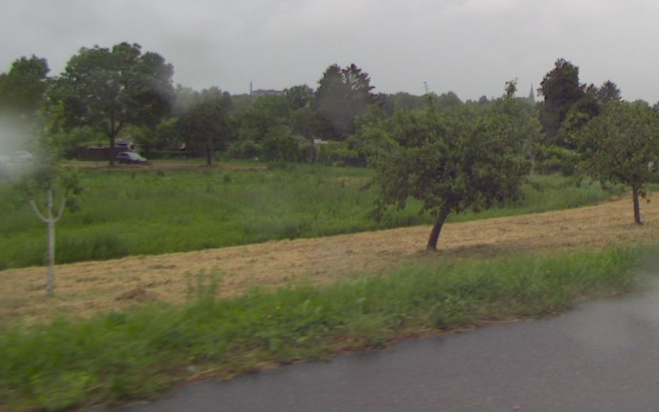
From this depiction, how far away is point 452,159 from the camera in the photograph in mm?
20569

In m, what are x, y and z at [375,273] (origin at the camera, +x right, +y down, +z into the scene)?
(1.11, 1.50, 18.67)

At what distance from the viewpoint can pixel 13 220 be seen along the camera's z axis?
108ft

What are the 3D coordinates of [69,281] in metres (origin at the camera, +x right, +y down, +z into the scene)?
(-6.22, 1.72, 20.99)

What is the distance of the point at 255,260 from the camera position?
24.6 metres

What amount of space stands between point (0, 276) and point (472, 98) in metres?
13.6

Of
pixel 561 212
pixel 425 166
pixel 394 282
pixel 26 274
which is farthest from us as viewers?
pixel 561 212

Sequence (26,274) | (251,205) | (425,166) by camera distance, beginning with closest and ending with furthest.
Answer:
(425,166) → (26,274) → (251,205)

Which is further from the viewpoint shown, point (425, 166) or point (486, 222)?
point (486, 222)

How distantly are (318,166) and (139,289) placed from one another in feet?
192

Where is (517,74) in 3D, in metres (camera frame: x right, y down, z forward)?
(5.25, -3.51, 21.61)

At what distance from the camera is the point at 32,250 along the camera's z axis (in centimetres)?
2770

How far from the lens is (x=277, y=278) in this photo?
18.8m

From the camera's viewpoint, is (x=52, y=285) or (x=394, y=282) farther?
(x=52, y=285)

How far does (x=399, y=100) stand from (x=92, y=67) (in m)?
67.8

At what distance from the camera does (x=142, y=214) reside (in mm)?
35708

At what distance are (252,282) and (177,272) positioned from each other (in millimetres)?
3988

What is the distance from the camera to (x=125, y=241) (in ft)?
97.5

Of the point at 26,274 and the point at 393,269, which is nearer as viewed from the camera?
the point at 393,269

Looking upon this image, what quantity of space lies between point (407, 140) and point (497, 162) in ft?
11.7

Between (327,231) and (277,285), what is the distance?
1627 cm

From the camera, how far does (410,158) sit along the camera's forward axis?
816 inches

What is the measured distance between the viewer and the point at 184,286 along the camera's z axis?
18.5 metres
